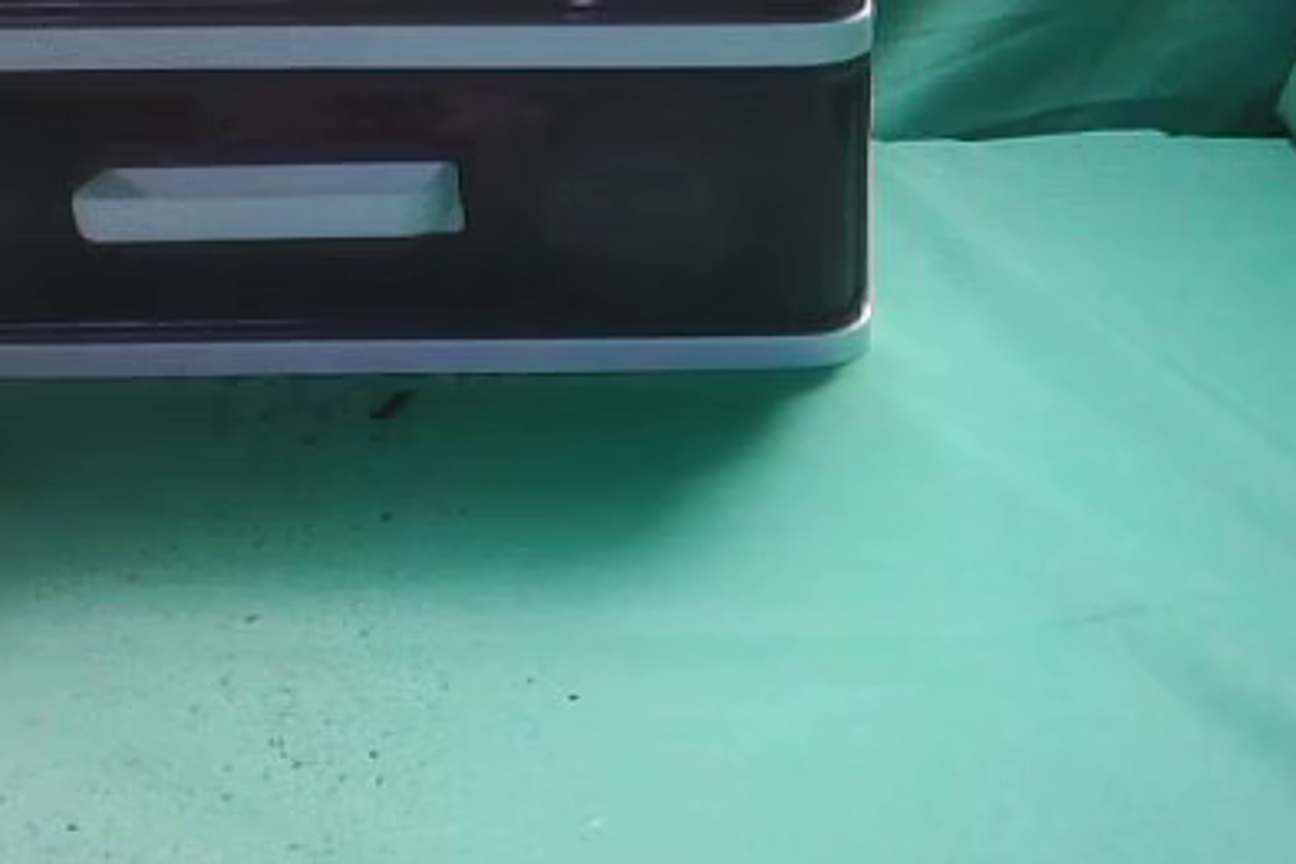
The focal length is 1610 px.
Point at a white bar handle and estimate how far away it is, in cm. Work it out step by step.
Location: (169, 199)
Opposite edges: (74, 206), (459, 199)
Size in the image = √((459 − 74)² + (206 − 199)²) = 385 px
Physical size ≈ 10.1 cm
Depth = focal length × physical size / size in the image = 1610 × 10.1 / 385 = 42.2 cm
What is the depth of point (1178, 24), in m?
0.624
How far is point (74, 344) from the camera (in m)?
0.489
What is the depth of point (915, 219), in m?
0.572
